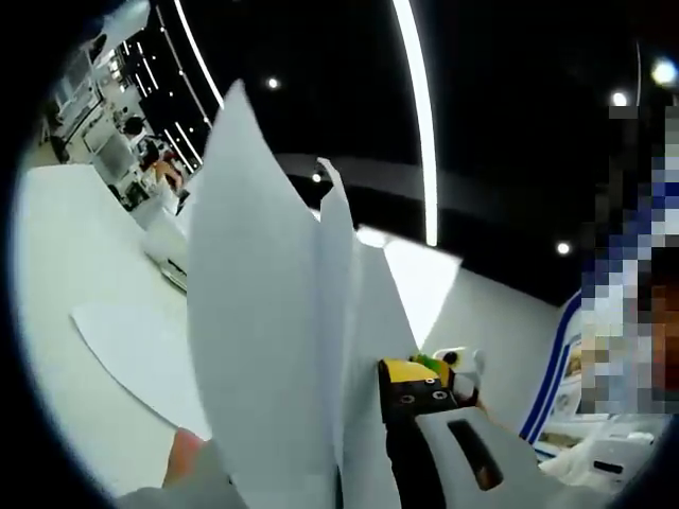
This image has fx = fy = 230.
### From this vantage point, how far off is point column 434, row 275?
2.9 m

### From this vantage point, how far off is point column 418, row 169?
2.3 m

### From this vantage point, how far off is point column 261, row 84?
2.3 m

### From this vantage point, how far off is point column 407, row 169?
2.4 m

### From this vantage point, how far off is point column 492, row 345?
2.1 m

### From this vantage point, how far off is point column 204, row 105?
3.2 m

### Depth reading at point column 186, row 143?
4.5 m

